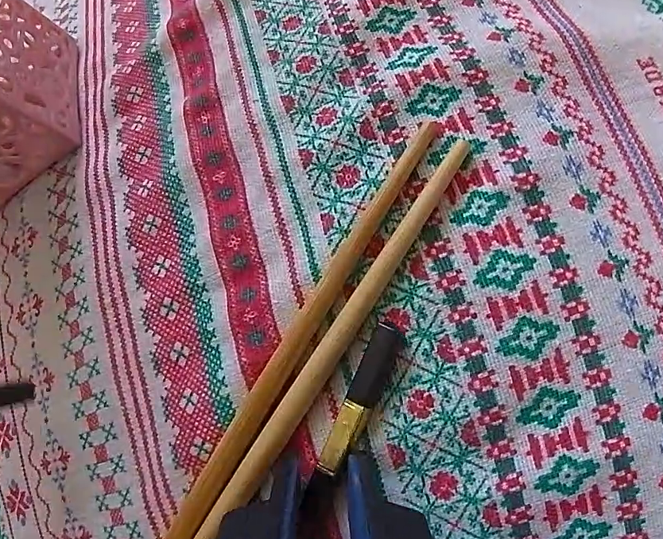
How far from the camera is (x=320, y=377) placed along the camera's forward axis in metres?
0.120

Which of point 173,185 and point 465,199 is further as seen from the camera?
point 173,185

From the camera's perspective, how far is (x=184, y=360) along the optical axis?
136mm

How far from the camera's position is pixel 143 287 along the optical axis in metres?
0.145

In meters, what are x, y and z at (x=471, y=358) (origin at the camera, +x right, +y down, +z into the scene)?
(0.034, 0.021, 0.115)

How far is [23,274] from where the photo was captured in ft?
0.542

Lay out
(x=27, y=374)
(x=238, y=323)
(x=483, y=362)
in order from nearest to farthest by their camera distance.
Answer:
(x=483, y=362)
(x=238, y=323)
(x=27, y=374)

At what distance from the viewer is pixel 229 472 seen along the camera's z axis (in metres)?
0.121

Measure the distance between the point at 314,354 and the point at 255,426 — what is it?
0.025m

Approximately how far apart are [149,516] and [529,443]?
113mm

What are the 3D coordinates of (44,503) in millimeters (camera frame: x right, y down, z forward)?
(-107, 82, 142)

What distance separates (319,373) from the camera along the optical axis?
0.120 metres

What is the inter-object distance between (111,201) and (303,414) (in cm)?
10.0

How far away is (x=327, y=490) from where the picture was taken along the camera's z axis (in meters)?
0.117

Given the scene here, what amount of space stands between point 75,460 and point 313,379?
0.305 feet

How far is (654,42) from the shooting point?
4.54 inches

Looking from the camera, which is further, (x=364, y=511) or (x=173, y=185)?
(x=173, y=185)

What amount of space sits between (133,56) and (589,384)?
0.192 meters

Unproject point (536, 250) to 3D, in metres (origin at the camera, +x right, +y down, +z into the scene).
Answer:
(0.051, -0.006, 0.115)

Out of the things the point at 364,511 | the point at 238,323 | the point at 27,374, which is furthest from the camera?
the point at 27,374

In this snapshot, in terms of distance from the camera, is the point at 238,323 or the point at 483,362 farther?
the point at 238,323

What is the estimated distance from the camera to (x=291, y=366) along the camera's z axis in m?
0.124
